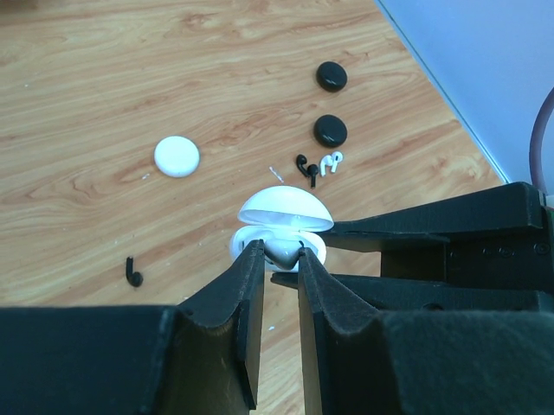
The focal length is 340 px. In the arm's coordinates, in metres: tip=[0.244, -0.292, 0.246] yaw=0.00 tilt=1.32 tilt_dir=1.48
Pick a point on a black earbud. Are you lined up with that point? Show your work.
Black earbud: pixel (300, 159)
Where the gripper would land if it went straight down: (278, 254)
Error right in the image ≈ 0.093 m
Error up in the image ≈ 0.201 m
Image right, in the arm's axes = (cos(yaw), sin(yaw)) = (cos(0.00), sin(0.00)) = (1.000, 0.000)
Image up, in the arm's axes = (-sin(yaw), cos(yaw)) = (0.000, 1.000)
Move = error right × image right + error up × image up = 0.093 × (1.000, 0.000) + 0.201 × (0.000, 1.000) = (0.093, 0.201) m
New position = tip + move = (0.244, -0.292) + (0.093, 0.201) = (0.337, -0.091) m
Length of the move = √(0.093² + 0.201²) = 0.221 m
Lined up (within 0.02 m)? 0.221 ≥ 0.02, so no
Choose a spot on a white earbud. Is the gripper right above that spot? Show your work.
White earbud: pixel (338, 157)
Where the gripper would land if it went straight down: (278, 254)
Error right in the image ≈ 0.147 m
Error up in the image ≈ 0.215 m
Image right, in the arm's axes = (cos(yaw), sin(yaw)) = (cos(0.00), sin(0.00)) = (1.000, 0.000)
Image up, in the arm's axes = (-sin(yaw), cos(yaw)) = (0.000, 1.000)
Move = error right × image right + error up × image up = 0.147 × (1.000, 0.000) + 0.215 × (0.000, 1.000) = (0.147, 0.215) m
New position = tip + move = (0.244, -0.292) + (0.147, 0.215) = (0.391, -0.077) m
Length of the move = √(0.147² + 0.215²) = 0.260 m
Lined up (within 0.02 m)? 0.260 ≥ 0.02, so no
